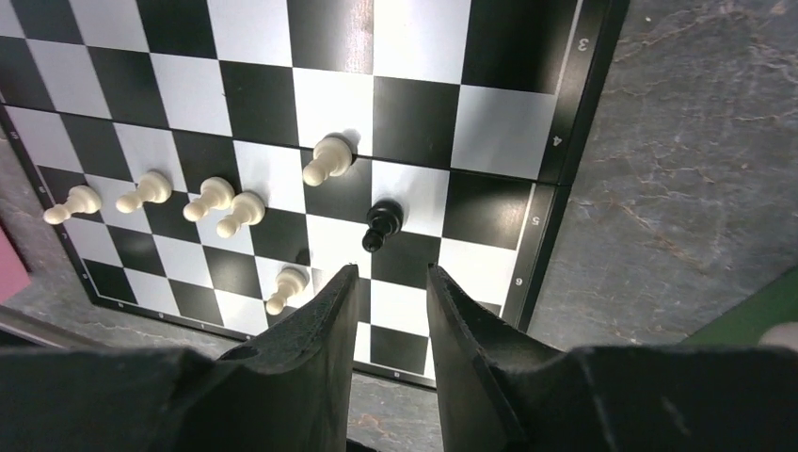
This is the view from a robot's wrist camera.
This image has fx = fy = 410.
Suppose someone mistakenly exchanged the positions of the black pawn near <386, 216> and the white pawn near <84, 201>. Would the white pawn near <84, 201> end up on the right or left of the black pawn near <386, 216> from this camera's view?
right
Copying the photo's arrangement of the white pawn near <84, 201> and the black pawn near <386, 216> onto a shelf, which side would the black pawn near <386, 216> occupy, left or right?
right
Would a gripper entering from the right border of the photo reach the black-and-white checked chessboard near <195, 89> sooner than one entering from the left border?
no
